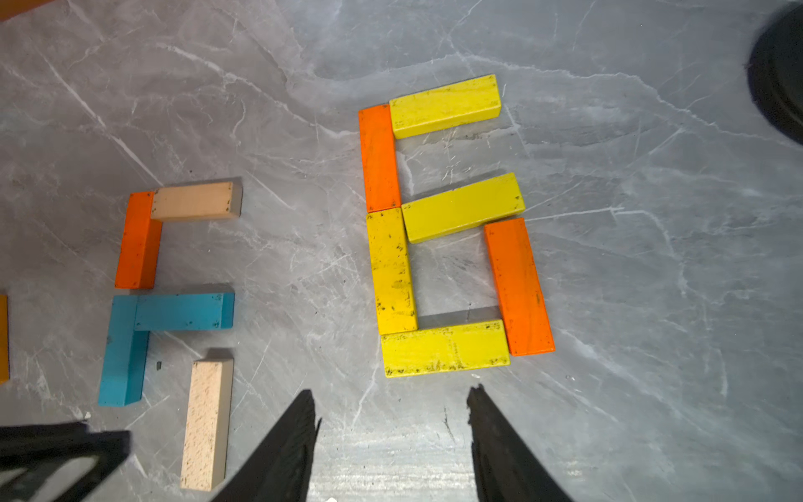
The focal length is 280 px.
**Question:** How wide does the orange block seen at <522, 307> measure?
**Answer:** 2.9cm

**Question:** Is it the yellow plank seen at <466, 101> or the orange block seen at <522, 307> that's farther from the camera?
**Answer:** the yellow plank

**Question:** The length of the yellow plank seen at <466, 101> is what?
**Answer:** 9.0cm

